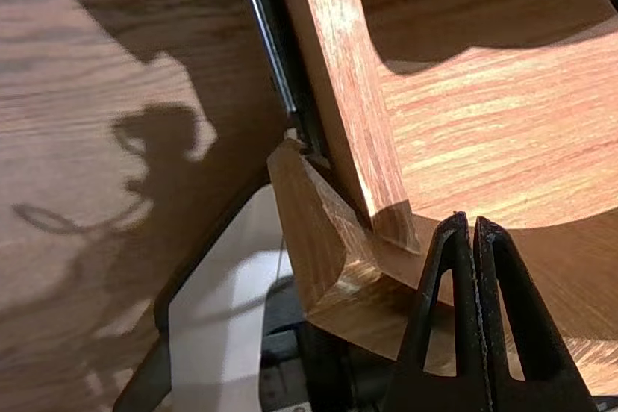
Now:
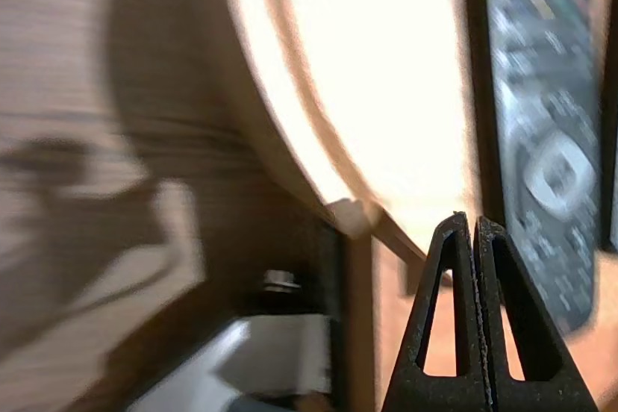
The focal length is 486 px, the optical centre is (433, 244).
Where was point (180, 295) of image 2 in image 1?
[214, 189]
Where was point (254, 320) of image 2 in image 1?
[273, 190]
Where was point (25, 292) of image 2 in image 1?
[57, 210]
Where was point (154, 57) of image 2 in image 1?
out of view
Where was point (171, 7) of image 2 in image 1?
out of view
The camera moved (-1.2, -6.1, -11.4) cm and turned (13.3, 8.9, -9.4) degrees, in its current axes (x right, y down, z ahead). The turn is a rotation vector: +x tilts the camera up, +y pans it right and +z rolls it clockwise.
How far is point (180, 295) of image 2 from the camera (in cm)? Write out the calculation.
In image 1: (214, 189)
Lens distortion: small
With the camera's turn undone = (214, 189) rotated by (-13.3, -8.9, 9.4) degrees = (122, 258)
Parallax in x = 122 - 180 = -58 px
Pixels from centre = 122 - 433 = -311 px
Depth = (focal length * move right - pixels from centre * move ahead) / parallax = (486 * (-1.2) - (-311) * (-11.4)) / (-58) = (-583.2 - 3545.4) / (-58) = -4128.6 / (-58) = 71.2 cm
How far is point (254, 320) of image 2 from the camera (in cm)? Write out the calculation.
In image 1: (273, 190)
Lens distortion: small
With the camera's turn undone = (273, 190) rotated by (-13.3, -8.9, 9.4) degrees = (188, 270)
Parallax in x = 188 - 254 = -66 px
Pixels from centre = 188 - 433 = -245 px
Depth = (focal length * move right - pixels from centre * move ahead) / parallax = (486 * (-1.2) - (-245) * (-11.4)) / (-66) = (-583.2 - 2793) / (-66) = -3376.2 / (-66) = 51.2 cm
